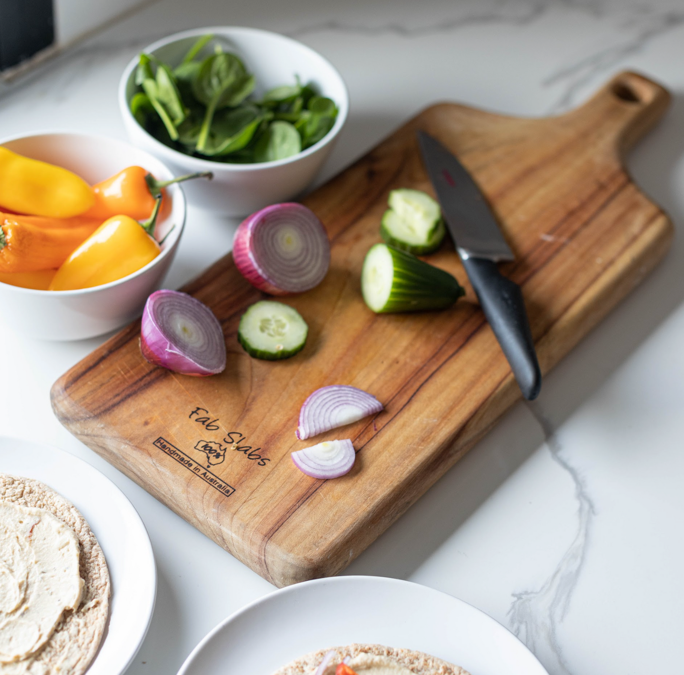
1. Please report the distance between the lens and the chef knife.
about 72.3 cm
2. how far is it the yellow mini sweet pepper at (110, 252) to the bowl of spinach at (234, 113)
about 17.2 cm
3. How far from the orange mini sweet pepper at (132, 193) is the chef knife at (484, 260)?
about 23.9 cm
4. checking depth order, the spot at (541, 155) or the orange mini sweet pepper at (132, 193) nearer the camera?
the orange mini sweet pepper at (132, 193)
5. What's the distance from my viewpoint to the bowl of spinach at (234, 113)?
about 76.4 cm
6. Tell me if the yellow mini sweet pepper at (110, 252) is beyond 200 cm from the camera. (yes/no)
no
